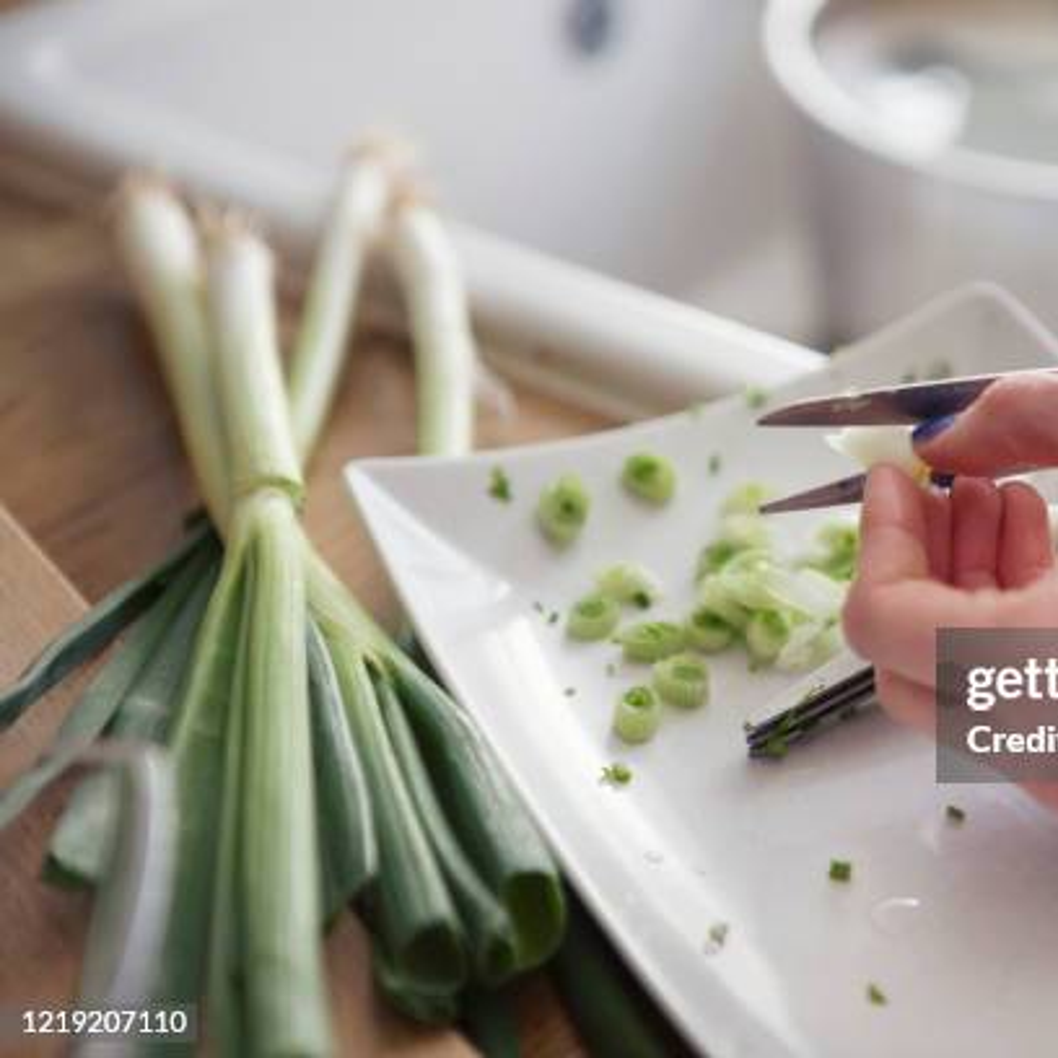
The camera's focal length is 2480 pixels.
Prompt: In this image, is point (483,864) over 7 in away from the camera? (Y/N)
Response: Y

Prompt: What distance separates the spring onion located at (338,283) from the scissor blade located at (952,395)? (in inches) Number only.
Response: 8.0

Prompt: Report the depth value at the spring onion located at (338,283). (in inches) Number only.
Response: 23.4

